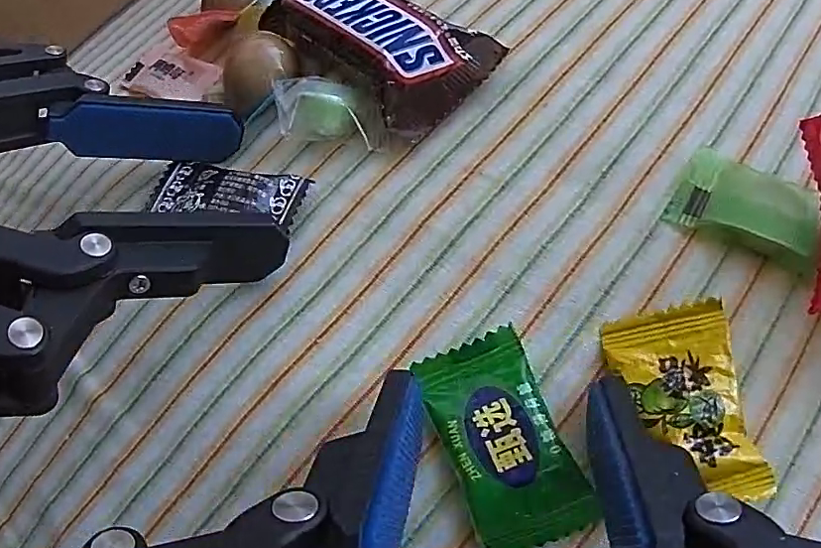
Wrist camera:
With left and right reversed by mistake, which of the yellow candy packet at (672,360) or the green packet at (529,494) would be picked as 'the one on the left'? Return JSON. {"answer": "the yellow candy packet"}
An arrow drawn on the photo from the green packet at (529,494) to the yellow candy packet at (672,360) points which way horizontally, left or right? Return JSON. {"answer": "right"}
